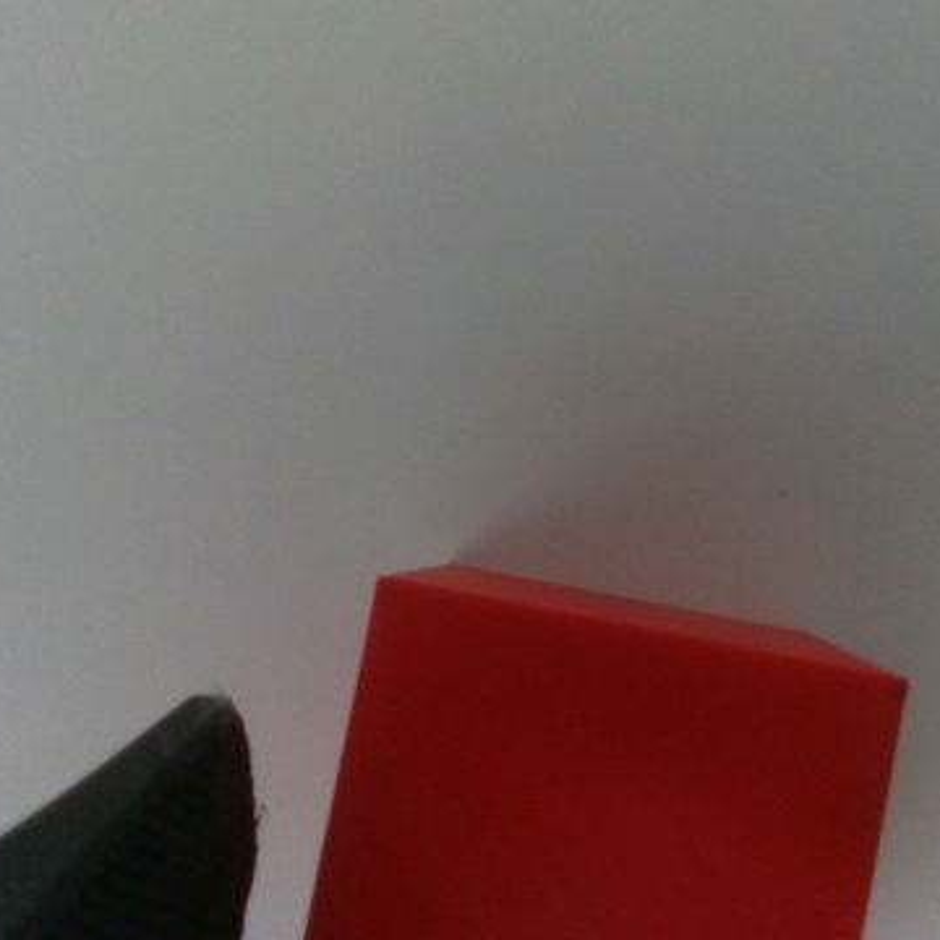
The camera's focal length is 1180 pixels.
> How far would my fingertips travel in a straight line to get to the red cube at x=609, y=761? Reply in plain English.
The gap from the gripper tips to the red cube at x=609, y=761 is around 0.014 metres.
